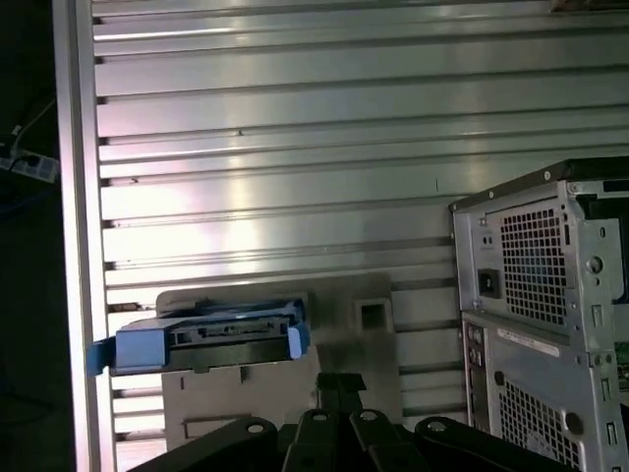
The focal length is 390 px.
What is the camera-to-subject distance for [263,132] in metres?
0.373

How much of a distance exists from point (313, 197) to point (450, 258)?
14.3 cm

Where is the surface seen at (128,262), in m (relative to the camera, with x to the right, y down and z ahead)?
(-0.175, 0.019, 0.367)

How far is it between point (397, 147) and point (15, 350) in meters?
1.306

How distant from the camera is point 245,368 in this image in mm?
352

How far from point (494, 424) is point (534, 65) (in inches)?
13.17

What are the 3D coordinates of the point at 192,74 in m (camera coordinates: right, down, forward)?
(-0.117, -0.162, 0.374)

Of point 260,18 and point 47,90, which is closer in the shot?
point 260,18

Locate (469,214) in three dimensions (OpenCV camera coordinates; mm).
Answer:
(144, -25, 357)

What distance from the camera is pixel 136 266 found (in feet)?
1.202

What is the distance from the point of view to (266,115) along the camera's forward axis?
14.72 inches

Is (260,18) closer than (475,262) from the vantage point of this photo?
No

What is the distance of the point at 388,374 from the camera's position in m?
0.360

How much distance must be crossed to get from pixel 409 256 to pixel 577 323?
17.5 cm

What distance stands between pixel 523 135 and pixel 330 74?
197 millimetres

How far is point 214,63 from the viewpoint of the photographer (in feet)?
1.229

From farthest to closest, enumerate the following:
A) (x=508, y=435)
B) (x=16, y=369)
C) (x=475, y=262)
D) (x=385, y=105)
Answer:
(x=16, y=369)
(x=385, y=105)
(x=475, y=262)
(x=508, y=435)

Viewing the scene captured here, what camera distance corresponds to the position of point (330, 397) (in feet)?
0.458

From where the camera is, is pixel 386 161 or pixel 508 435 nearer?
pixel 508 435

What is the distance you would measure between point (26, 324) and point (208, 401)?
1.111m

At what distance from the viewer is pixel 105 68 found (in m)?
0.371

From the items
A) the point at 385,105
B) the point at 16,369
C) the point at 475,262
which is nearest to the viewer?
the point at 475,262

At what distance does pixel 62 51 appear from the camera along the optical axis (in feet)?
1.208
